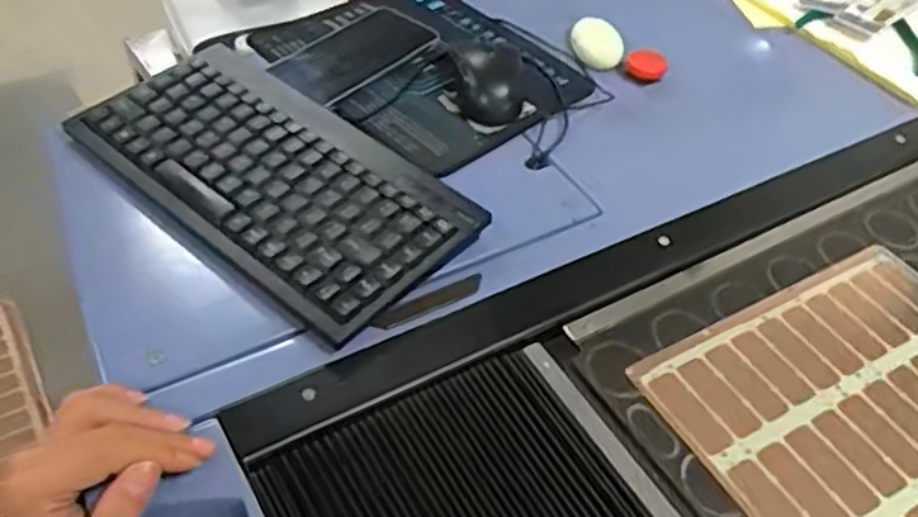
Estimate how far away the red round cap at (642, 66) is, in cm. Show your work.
Endpoints: (622, 66), (667, 66)
Actual size ≈ 4.4 cm
Size in pixels = 667 - 622 = 45 px
Focal length ≈ 790 px
Depth = focal length × actual size / size in pixels = 790 × 4.4 / 45 = 77.2 cm
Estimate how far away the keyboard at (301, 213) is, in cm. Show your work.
Endpoints: (64, 122), (488, 221)
Actual size ≈ 31.0 cm
Size in pixels = √((488 - 64)² + (221 - 122)²) = 435 px
Depth = focal length × actual size / size in pixels = 790 × 31.0 / 435 = 56.3 cm
